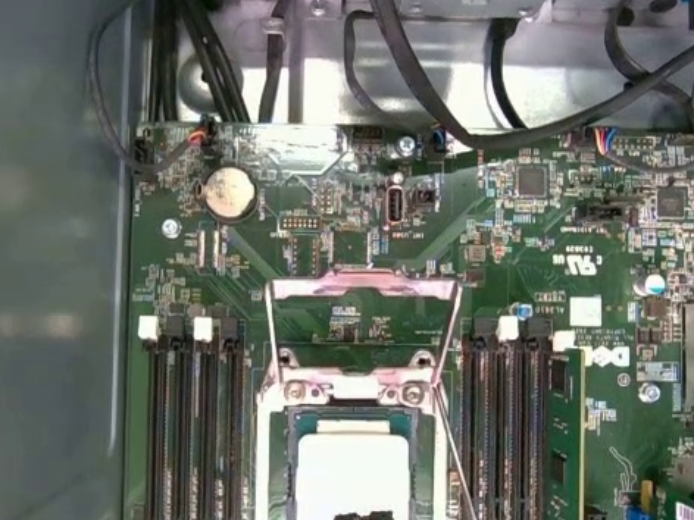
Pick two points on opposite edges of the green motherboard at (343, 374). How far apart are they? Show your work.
Actual span ≈ 22.7 cm
Opposite edges: (128, 370), (686, 381)
Apparent span = √((686 − 128)² + (381 − 370)²) = 558 px
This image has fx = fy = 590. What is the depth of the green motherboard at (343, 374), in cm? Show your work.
Depth = focal length × actual span ÷ apparent span = 590 × 22.7 ÷ 558 = 24.0 cm
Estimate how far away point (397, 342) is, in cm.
23.6
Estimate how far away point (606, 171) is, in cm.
24.0
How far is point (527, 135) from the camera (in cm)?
23.0
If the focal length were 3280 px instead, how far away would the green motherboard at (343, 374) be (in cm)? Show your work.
Depth = focal length × actual span ÷ apparent span = 3280 × 22.7 ÷ 558 = 133.4 cm
